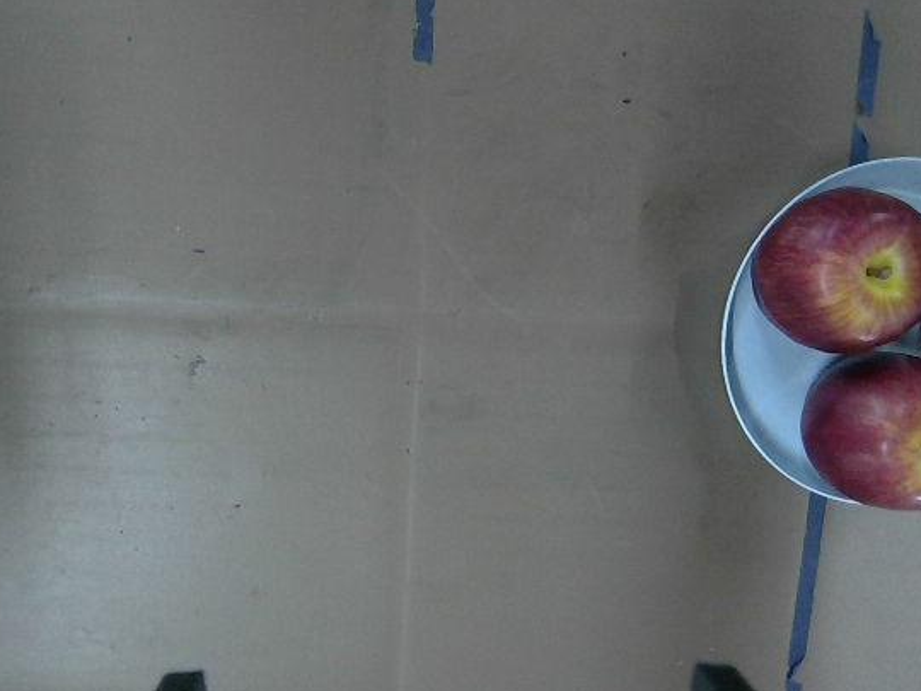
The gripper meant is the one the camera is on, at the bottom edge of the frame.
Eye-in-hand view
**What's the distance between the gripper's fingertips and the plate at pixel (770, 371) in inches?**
13.4 in

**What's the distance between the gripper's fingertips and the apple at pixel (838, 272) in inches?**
11.9 in

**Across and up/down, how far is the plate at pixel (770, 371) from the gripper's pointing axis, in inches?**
7.6 in to the right, then 1.9 in up

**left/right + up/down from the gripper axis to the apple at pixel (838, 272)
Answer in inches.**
7.6 in to the right, then 3.8 in up

